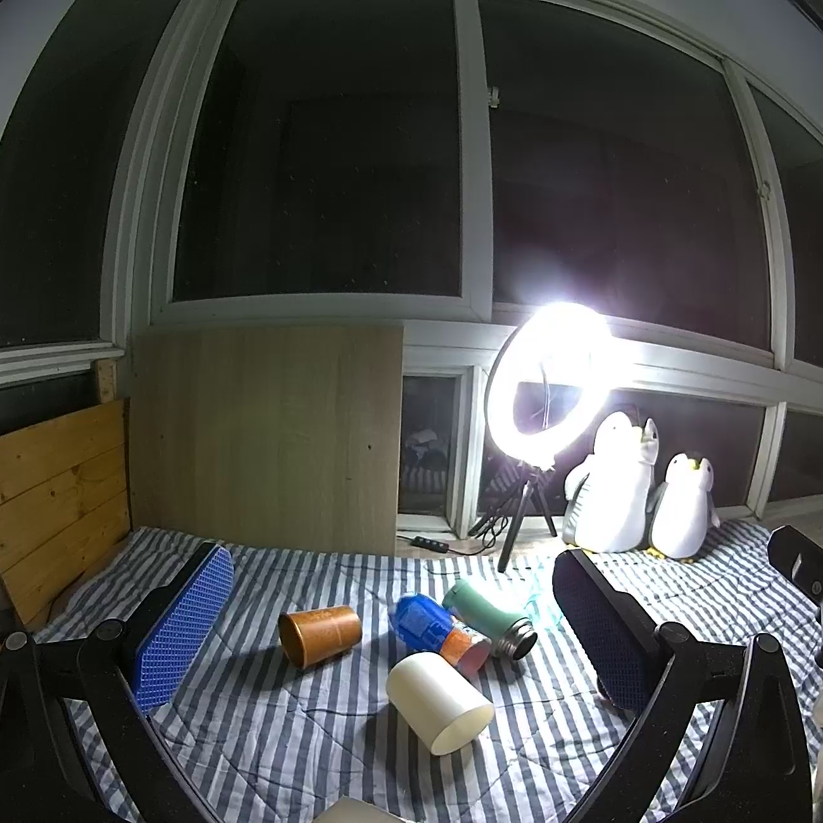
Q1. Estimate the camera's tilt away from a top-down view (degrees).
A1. 79

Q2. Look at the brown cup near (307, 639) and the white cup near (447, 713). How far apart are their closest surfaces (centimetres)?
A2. 8.9

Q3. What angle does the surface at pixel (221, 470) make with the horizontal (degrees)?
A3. 77

